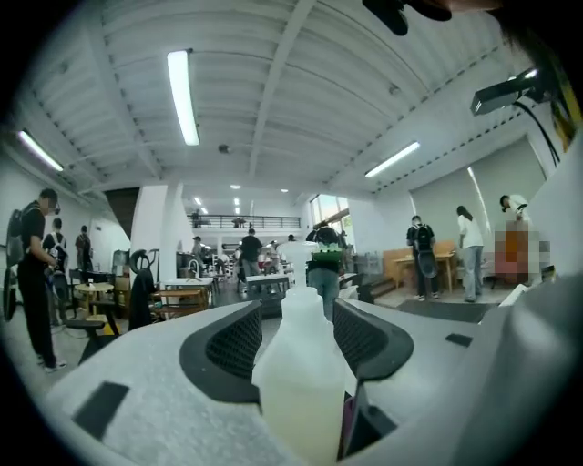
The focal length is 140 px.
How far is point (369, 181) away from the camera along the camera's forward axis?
3.438m

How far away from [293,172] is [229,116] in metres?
1.715

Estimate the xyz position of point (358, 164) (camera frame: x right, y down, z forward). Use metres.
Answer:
(1.224, -1.391, 2.469)

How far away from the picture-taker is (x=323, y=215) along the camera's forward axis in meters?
5.535

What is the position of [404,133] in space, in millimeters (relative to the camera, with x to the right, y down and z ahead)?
(1777, -1674, 1648)

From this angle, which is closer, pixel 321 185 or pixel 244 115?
pixel 244 115

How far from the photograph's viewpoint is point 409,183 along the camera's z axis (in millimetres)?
3099

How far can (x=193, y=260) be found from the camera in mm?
1990

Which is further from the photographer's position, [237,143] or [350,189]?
[350,189]

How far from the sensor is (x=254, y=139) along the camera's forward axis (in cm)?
169.6

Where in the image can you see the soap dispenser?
[300, 383]

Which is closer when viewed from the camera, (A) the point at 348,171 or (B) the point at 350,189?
(A) the point at 348,171

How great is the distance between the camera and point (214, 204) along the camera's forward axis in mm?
4781

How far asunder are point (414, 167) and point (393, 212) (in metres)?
1.461

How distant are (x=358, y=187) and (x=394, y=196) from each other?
1.153 meters

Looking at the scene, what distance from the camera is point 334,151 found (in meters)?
2.296

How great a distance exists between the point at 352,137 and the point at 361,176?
1.403 metres

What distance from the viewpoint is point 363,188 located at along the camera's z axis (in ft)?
12.749
